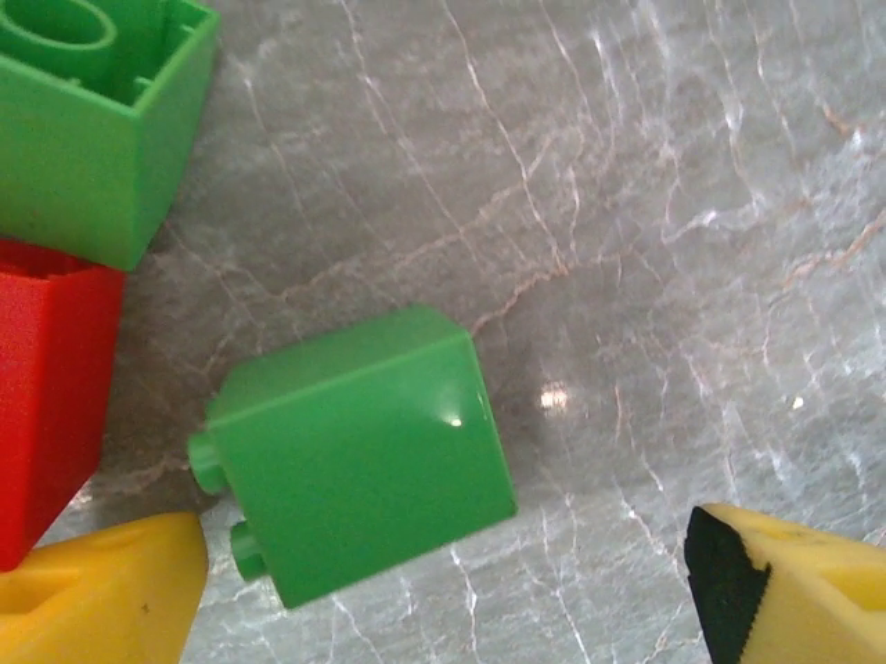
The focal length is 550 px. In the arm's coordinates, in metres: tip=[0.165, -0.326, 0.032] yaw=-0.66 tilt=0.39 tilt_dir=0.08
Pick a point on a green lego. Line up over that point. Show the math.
Green lego: pixel (352, 439)
Spot straight below the gripper: (412, 479)
Offset right in the picture ≈ -0.016 m
Offset up in the picture ≈ 0.023 m
Picture right, in the arm's axes = (cos(yaw), sin(yaw)) = (cos(-0.66), sin(-0.66)) = (0.790, -0.613)
Picture up, in the arm's axes = (-sin(yaw), cos(yaw)) = (0.613, 0.790)
Move = offset right × picture right + offset up × picture up = -0.016 × (0.790, -0.613) + 0.023 × (0.613, 0.790) = (0.001, 0.028) m
Target = tip + move = (0.165, -0.326) + (0.001, 0.028) = (0.166, -0.298) m
Distance to move = √(0.001² + 0.028²) = 0.028 m
Lined up already (within 0.02 m)? 0.028 ≥ 0.02, so no
